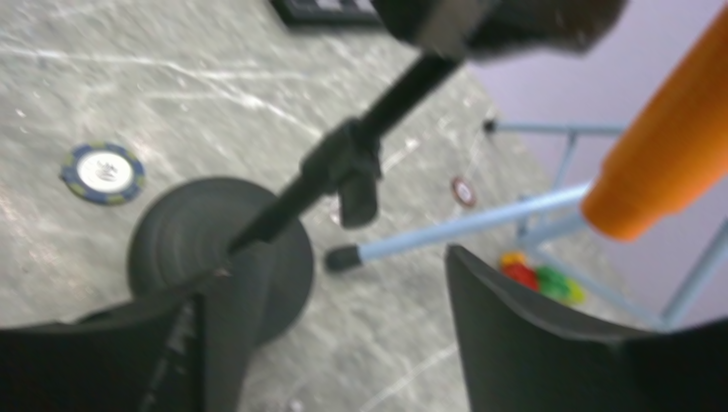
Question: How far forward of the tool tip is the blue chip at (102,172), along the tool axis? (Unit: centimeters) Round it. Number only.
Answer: 7

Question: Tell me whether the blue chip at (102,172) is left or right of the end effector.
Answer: left

